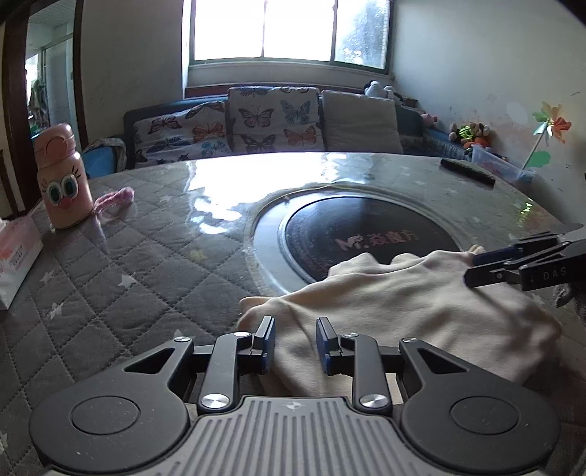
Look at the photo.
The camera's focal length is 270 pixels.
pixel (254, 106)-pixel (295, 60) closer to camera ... Pixel (254, 106).
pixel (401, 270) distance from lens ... 9.2 inches.
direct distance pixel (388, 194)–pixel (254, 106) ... 58.4 inches.
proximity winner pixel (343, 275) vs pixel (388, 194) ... Pixel (343, 275).
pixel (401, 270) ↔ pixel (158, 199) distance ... 13.8 inches.
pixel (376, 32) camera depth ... 84.0 inches.
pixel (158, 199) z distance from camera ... 14.7 inches.
